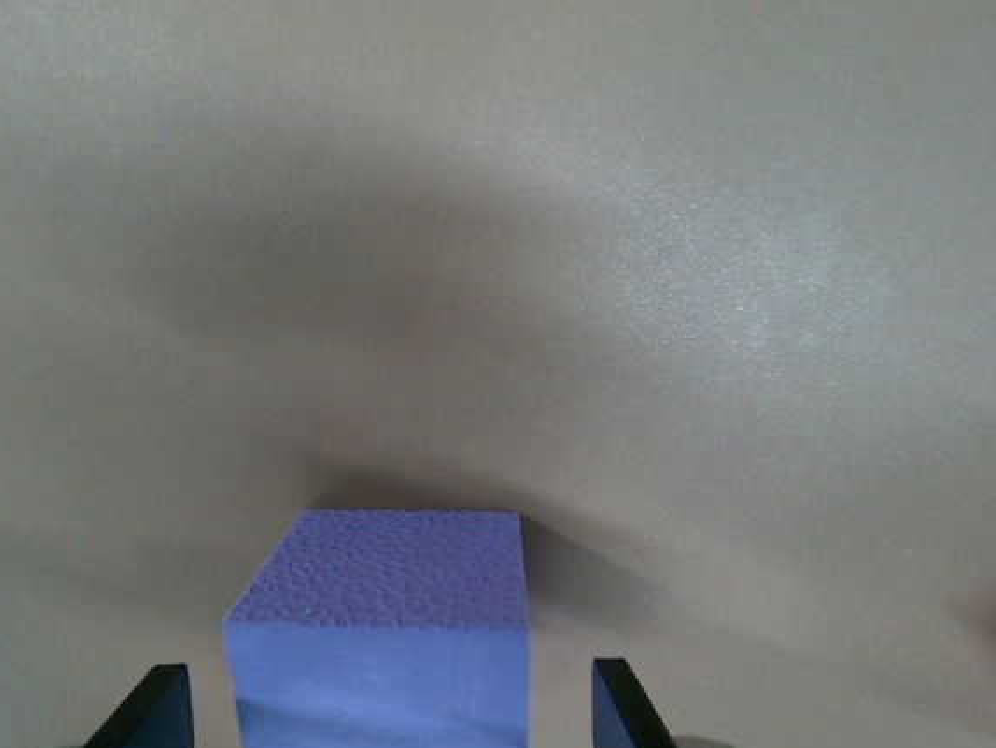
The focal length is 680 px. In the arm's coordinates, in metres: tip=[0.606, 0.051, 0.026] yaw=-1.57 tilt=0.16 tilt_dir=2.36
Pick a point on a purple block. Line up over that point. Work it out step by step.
Purple block: pixel (382, 676)
Spot straight below the gripper: (392, 673)
Offset right in the image ≈ 0.004 m
Offset up in the image ≈ 0.017 m
Image right, in the arm's axes = (cos(yaw), sin(yaw)) = (cos(-1.57), sin(-1.57)) = (0.001, -1.000)
Image up, in the arm's axes = (-sin(yaw), cos(yaw)) = (1.000, 0.001)
Move = offset right × image right + offset up × image up = 0.004 × (0.001, -1.000) + 0.017 × (1.000, 0.001) = (0.017, -0.004) m
Goal = tip + move = (0.606, 0.051) + (0.017, -0.004) = (0.623, 0.047) m
Length of the move = √(0.017² + (-0.004)²) = 0.017 m
Already lined up (within 0.02 m)? 0.017 < 0.02, so yes
